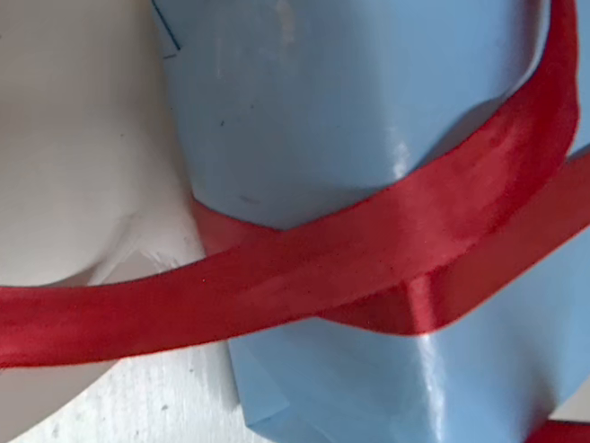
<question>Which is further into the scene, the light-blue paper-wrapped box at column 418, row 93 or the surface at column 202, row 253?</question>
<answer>the surface at column 202, row 253</answer>
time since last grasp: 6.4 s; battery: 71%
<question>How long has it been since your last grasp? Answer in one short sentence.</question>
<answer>It has been 6.4 s since my last grasp.</answer>
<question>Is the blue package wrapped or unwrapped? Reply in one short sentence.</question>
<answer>The blue package is wrapped.</answer>
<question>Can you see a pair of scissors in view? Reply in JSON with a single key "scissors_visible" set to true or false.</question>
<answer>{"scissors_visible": false}</answer>
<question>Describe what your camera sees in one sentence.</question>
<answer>A light blue, glossy wrapped package with red ribbon looped across it lies on a white surface, next to a smooth whitish object on the left.</answer>
